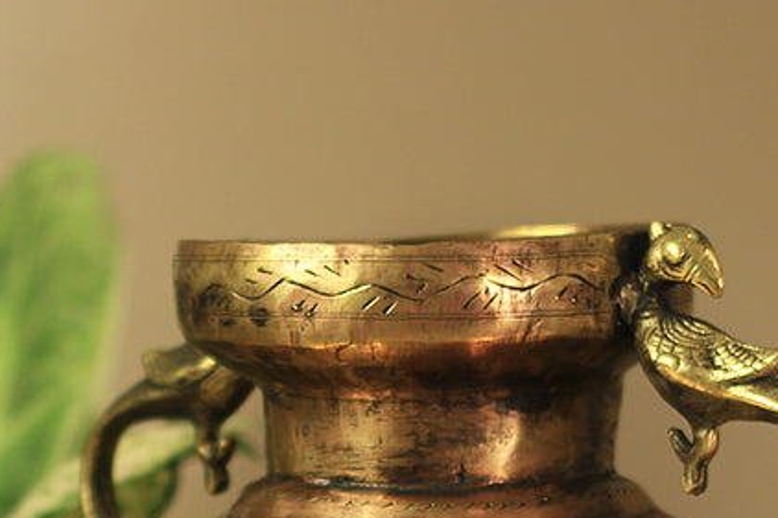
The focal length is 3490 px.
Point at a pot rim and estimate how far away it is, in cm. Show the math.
Position in the image: (417, 244)
Opposite edges: (177, 255), (646, 233)
Apparent span = √((646 − 177)² + (255 − 233)²) = 470 px
Actual span ≈ 11.4 cm
Distance from the camera = focal length × actual span ÷ apparent span = 3490 × 11.4 ÷ 470 = 84.7 cm
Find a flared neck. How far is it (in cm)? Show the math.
Position in the image: (426, 353)
Opposite edges: (183, 330), (622, 367)
Apparent span = √((622 − 183)² + (367 − 330)²) = 441 px
Actual span ≈ 10.8 cm
Distance from the camera = focal length × actual span ÷ apparent span = 3490 × 10.8 ÷ 441 = 85.5 cm
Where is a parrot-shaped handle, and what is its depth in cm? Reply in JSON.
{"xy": [745, 395], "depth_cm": 84.5}
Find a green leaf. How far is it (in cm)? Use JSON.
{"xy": [8, 341], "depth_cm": 111.7}
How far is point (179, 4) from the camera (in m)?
1.168
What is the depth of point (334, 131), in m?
1.171
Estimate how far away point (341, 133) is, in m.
1.170
